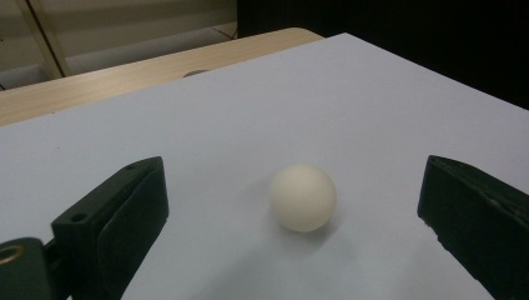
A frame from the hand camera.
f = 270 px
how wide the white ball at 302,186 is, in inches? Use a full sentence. A gripper closing on the white ball at 302,186 needs an opening of about 1.4 inches.
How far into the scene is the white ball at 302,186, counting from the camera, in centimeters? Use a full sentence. The camera sees the white ball at 302,186 at a depth of 14.5 centimeters.
